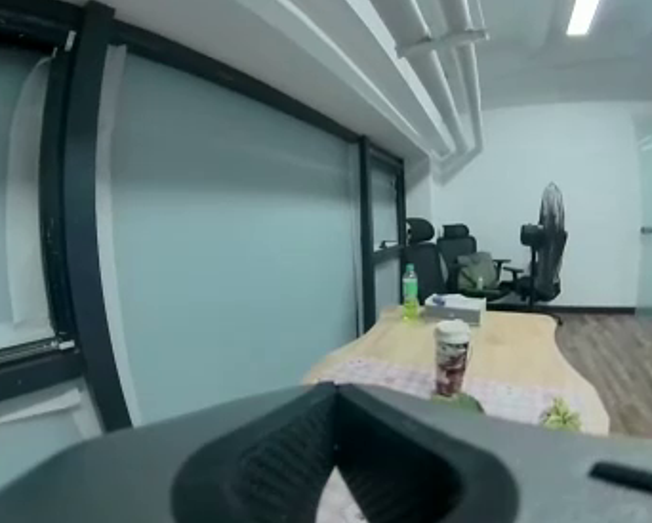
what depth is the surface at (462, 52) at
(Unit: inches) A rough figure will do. 44 in.
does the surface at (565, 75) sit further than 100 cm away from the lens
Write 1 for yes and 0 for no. 1
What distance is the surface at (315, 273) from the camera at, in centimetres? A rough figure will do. It's about 158 cm away.
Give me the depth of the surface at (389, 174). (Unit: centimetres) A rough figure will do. Maybe 252 cm.
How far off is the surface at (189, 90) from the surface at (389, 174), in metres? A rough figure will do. That's roughly 1.98 m.
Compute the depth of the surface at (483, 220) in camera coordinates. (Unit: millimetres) Close to 3155 mm.
